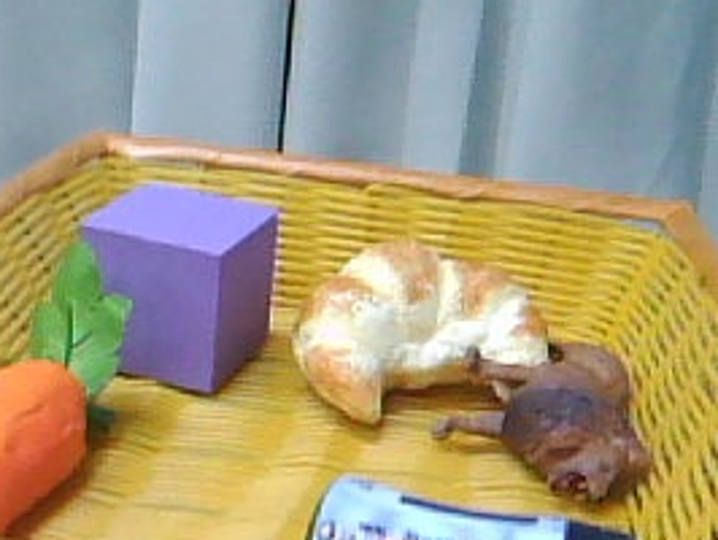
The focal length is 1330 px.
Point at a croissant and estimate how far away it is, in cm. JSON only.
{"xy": [400, 319], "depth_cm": 50.6}
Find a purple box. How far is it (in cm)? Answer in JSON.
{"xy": [184, 252], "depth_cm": 49.0}
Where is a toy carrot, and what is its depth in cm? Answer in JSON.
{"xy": [12, 444], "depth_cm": 39.4}
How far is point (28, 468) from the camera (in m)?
0.395
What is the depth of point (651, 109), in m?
0.734
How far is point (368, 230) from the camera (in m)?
0.611
